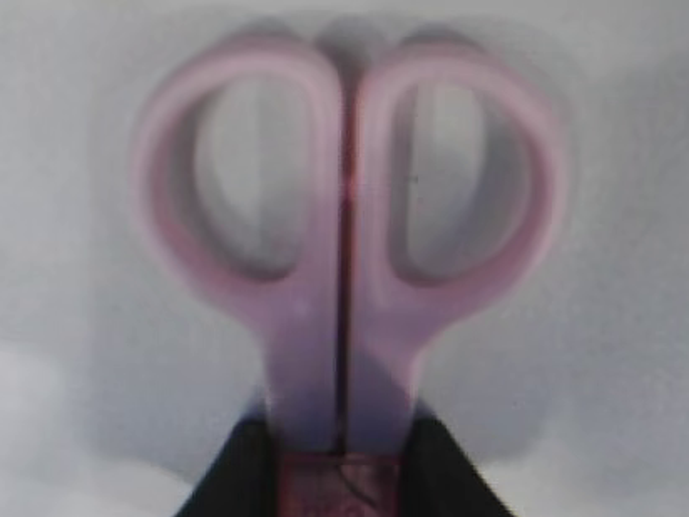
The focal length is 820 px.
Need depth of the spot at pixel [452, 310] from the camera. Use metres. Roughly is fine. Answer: Estimated at 0.10 m.
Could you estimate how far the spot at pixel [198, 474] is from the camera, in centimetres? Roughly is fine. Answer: About 12 cm.
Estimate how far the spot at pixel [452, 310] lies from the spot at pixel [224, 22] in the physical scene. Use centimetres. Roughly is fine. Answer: They're about 4 cm apart.
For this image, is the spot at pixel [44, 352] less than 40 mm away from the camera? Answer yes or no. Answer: No
